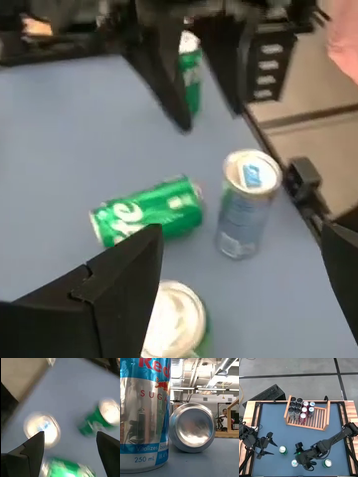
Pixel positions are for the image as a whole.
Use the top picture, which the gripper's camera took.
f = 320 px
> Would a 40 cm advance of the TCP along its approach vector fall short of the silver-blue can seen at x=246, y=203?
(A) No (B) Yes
A
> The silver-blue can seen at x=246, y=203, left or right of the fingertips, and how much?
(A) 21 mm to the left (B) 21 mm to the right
B
